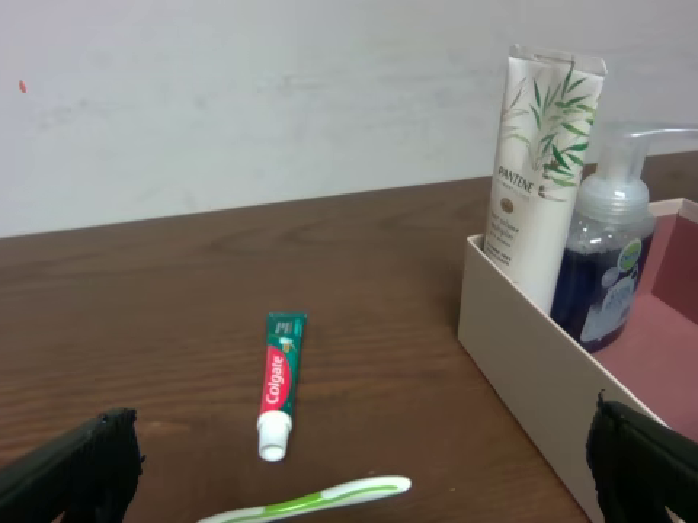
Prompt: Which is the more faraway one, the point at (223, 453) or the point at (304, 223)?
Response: The point at (304, 223)

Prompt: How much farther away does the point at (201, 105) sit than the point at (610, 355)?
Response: About 19.1 centimetres

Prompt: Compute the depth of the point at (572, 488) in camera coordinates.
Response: About 25.5 centimetres

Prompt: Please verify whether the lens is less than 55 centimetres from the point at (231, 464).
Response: Yes

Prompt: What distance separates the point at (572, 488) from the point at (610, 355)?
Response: About 13.0 centimetres

